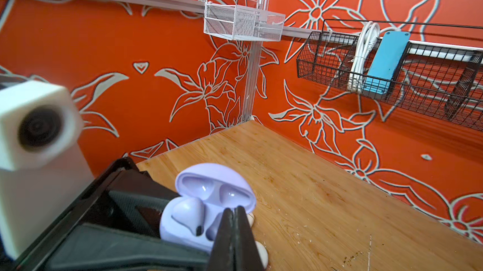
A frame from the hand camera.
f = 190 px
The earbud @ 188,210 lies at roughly 10 centimetres from the camera.
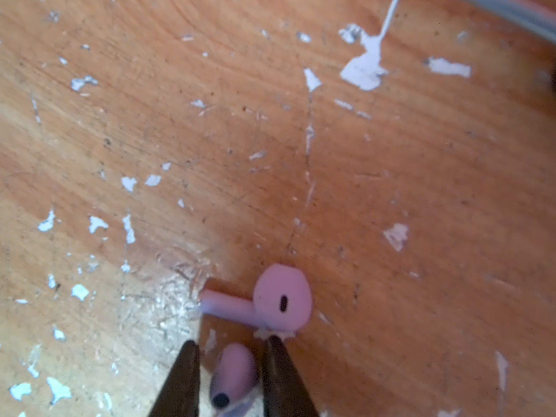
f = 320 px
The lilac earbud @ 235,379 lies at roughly 9 centimetres from the camera.
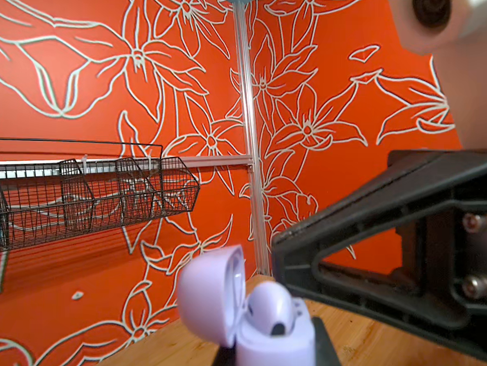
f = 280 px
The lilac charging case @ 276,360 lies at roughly 6 centimetres from the camera.
